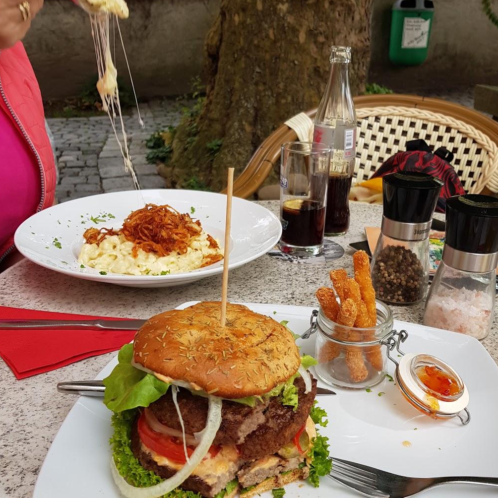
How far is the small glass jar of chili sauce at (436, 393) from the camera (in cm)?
45.9
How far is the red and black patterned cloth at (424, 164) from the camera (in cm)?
94.5
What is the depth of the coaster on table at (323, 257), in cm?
71.6
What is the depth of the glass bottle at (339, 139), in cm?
79.6
